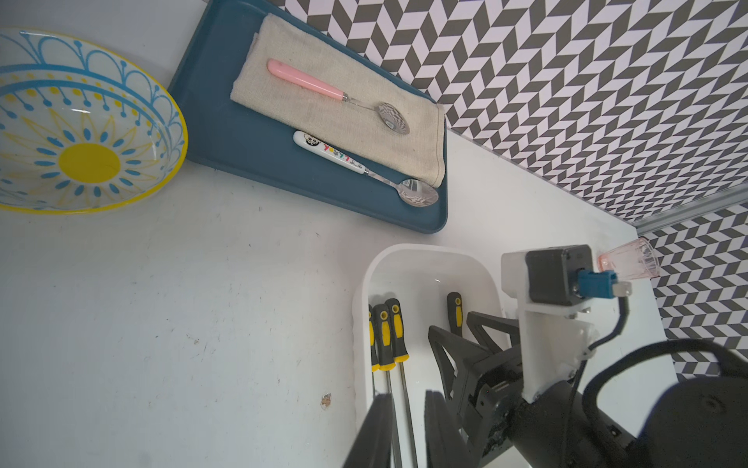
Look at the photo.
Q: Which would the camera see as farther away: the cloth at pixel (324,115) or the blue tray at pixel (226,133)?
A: The cloth.
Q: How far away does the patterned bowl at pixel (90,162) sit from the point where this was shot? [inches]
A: ~8.5 inches.
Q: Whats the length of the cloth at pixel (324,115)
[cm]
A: ~28.4 centimeters.
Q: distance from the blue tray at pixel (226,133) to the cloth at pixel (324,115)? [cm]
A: ~11.4 centimeters.
